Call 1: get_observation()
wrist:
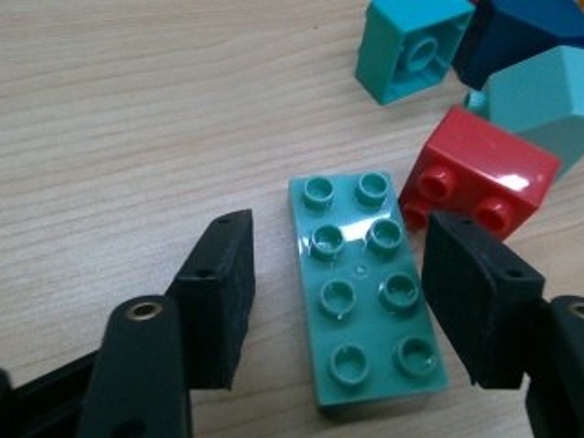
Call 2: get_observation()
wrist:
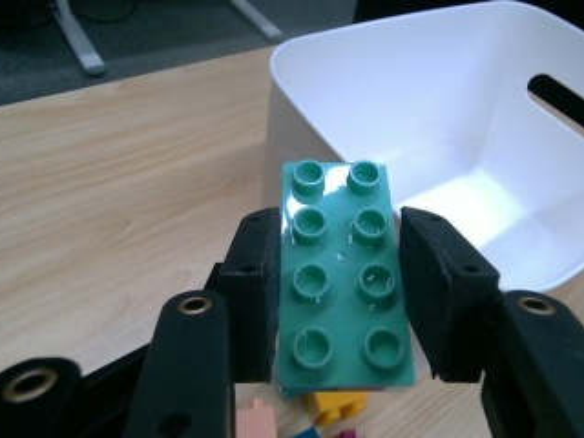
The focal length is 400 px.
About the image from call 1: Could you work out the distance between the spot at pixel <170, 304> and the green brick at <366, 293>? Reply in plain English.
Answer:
The distance is about 0.055 m.
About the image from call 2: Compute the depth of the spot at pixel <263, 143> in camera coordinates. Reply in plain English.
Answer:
Maybe 0.384 m.
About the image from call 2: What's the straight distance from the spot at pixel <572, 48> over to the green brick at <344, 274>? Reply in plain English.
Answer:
About 0.315 m, straight-line.
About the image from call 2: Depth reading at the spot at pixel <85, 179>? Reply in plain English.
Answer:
Around 0.327 m.
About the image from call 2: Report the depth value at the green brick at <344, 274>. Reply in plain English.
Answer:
Somewhere near 0.106 m.
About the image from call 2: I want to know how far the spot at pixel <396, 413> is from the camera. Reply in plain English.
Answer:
Looks like 0.250 m.
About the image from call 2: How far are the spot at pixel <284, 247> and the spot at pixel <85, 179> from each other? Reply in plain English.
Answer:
Best guess: 0.274 m.
